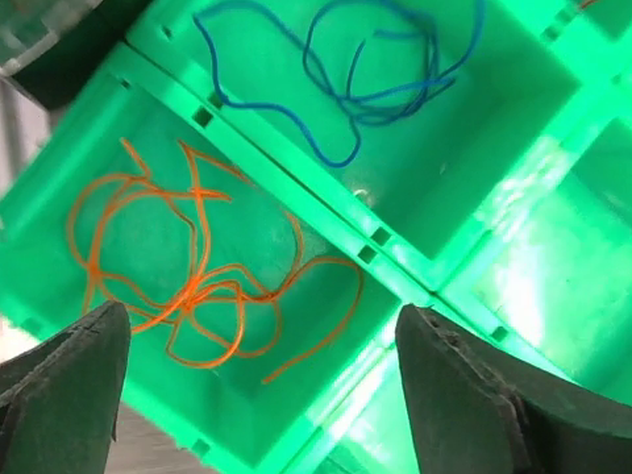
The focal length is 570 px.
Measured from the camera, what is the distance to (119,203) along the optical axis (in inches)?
11.82

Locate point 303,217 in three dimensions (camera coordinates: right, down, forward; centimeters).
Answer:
(-0.6, -0.8, 23.8)

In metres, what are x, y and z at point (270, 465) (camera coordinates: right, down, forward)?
(-0.020, 0.101, 0.250)

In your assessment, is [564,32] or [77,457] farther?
[564,32]

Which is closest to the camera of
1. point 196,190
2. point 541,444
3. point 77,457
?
point 541,444

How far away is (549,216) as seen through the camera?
33.8cm

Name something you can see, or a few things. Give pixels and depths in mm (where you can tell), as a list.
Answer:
- orange wire (186, 283)
- green tray (285, 184): 236 mm

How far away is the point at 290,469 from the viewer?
252mm

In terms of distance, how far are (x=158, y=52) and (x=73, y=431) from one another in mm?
186

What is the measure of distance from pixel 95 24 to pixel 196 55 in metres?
0.05

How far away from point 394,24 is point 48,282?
22.1 cm

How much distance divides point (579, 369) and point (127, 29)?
318mm

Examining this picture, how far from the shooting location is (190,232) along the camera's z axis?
30.9 cm

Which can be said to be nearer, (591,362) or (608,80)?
(608,80)

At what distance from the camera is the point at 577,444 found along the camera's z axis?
0.215 ft

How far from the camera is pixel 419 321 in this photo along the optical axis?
0.424ft

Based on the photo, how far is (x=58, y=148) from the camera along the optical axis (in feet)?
0.86

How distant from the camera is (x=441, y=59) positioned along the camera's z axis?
0.31 m
